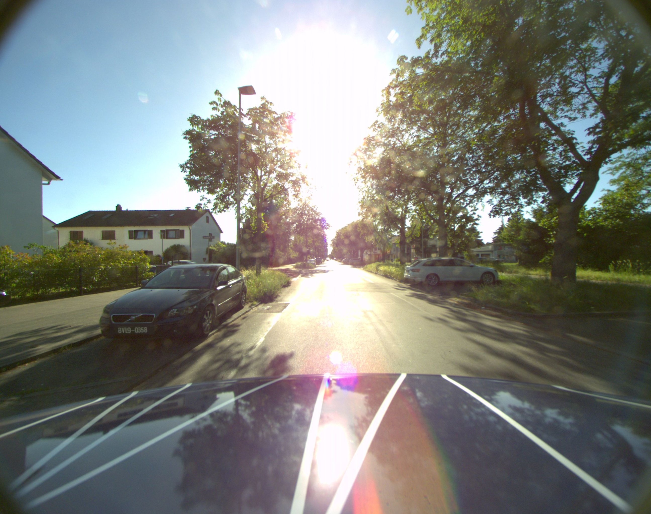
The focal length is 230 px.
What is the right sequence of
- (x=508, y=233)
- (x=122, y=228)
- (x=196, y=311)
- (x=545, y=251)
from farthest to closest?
(x=508, y=233) → (x=122, y=228) → (x=545, y=251) → (x=196, y=311)

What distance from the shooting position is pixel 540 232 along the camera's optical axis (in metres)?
17.7

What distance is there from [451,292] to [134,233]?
37.9 meters

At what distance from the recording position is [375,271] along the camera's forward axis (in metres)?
23.8

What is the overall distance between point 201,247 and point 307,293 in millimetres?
28145

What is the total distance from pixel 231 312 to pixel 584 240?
21.1 metres

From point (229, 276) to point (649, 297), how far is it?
1179cm

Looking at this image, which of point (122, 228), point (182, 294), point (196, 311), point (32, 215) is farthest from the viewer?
point (122, 228)

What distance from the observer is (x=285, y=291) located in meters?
11.8

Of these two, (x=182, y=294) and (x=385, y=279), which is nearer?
(x=182, y=294)

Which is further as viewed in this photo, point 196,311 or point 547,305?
point 547,305

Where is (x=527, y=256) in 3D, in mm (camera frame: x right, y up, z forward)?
(17197, 228, 19595)

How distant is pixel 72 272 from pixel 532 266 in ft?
93.6

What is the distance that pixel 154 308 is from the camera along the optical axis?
13.5ft

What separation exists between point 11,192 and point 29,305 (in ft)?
31.0

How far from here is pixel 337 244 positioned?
69737mm

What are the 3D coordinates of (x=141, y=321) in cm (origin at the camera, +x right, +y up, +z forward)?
(-308, -104, 381)

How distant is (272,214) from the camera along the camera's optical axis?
43888mm

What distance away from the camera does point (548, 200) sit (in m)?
7.43

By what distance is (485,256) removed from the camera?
53522mm

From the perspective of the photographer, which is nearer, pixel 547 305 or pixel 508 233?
pixel 547 305

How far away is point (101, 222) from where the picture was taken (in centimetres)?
3139

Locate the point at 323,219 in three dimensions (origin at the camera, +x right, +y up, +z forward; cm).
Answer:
(-62, 680, 3885)
